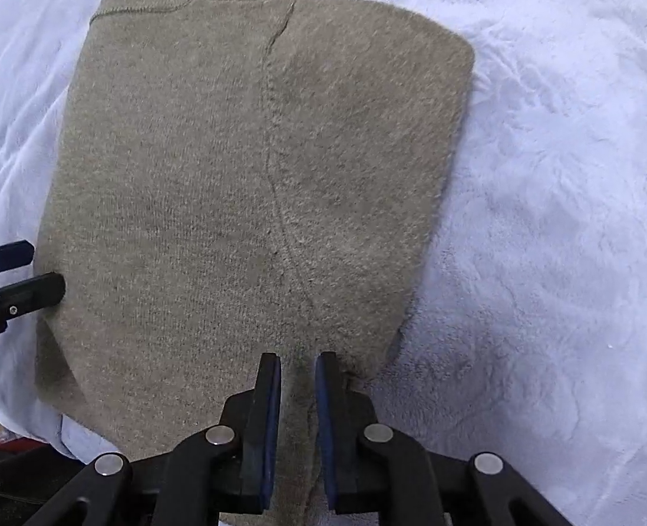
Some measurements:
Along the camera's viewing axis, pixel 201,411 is 6.4 inches out.
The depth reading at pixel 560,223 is 6.0 inches.
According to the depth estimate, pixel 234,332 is 6.2 inches from the camera.
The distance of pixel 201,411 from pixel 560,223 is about 7.9 inches.
